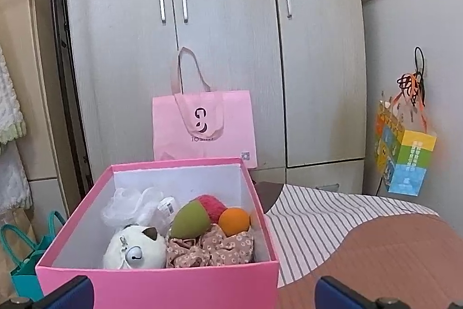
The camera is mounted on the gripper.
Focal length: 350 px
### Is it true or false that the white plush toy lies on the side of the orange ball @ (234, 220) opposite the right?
true

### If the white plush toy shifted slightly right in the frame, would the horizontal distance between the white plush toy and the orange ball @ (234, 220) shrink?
yes

